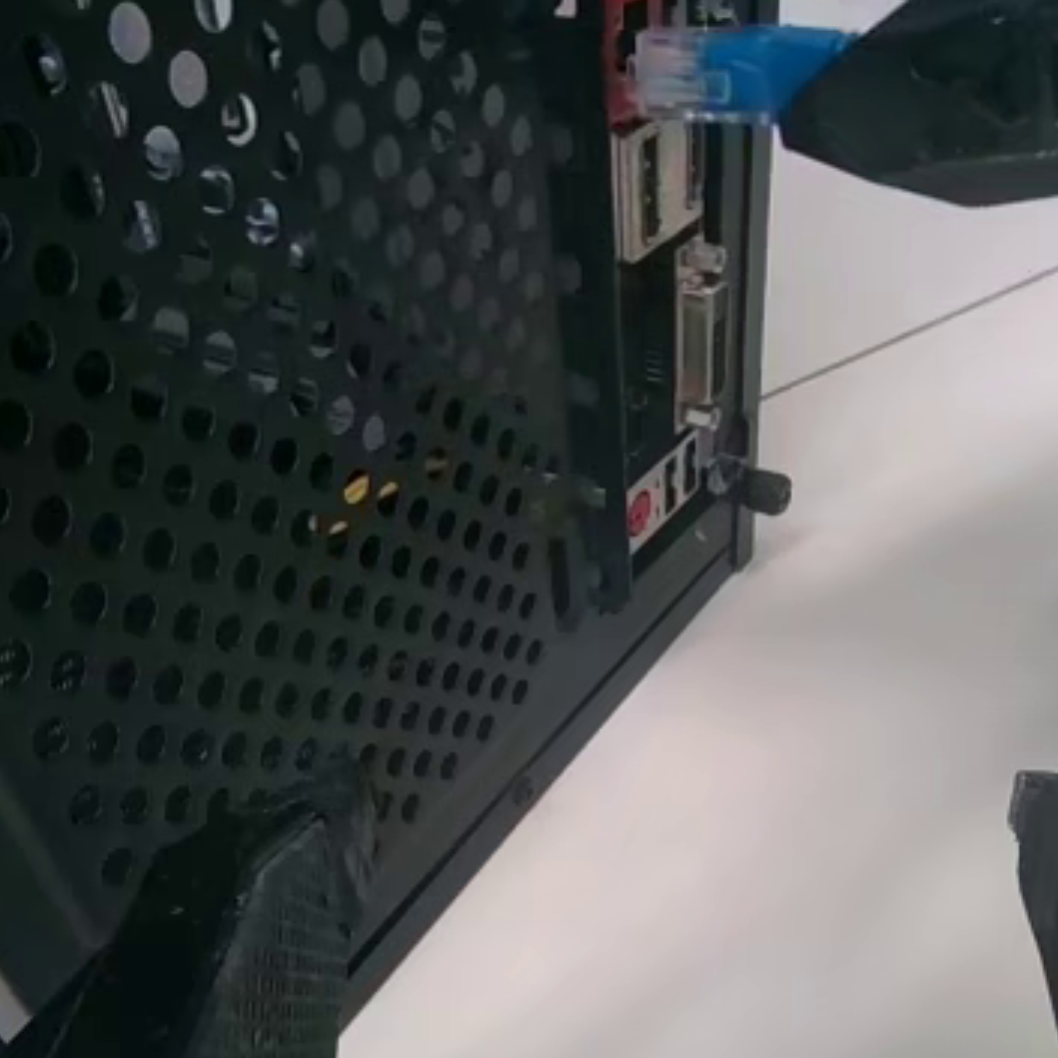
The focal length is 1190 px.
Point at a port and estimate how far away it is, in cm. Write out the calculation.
Pixel: (702, 322)
Opposite edges: (702, 241), (702, 424)
Span in pixels = 424 − 241 = 183 px
Real span ≈ 3.5 cm
Depth = focal length × real span / span in pixels = 1190 × 3.5 / 183 = 22.8 cm
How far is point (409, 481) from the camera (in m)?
0.17
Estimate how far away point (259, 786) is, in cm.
15.9
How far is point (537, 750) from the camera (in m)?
0.23
